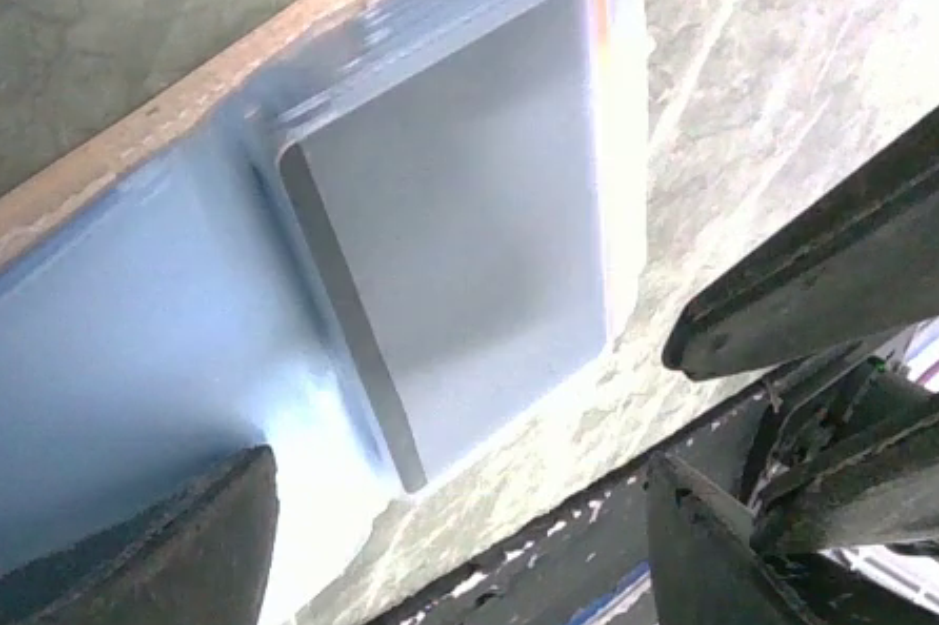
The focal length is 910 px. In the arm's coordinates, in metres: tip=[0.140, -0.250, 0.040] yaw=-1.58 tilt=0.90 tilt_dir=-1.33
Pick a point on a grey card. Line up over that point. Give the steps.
Grey card: at (447, 253)
Where the gripper would land: (384, 423)
Error right in the picture ≈ 0.014 m
Error up in the picture ≈ 0.029 m
Picture right, in the arm's axes = (cos(yaw), sin(yaw)) = (cos(-1.58), sin(-1.58)) = (-0.009, -1.000)
Picture up, in the arm's axes = (-sin(yaw), cos(yaw)) = (1.000, -0.009)
Move = error right × picture right + error up × picture up = 0.014 × (-0.009, -1.000) + 0.029 × (1.000, -0.009) = (0.029, -0.014) m
Goal = tip + move = (0.140, -0.250) + (0.029, -0.014) = (0.169, -0.264) m
Length of the move = √(0.029² + (-0.014)²) = 0.032 m
Lined up already (within 0.02 m)? 0.032 ≥ 0.02, so no
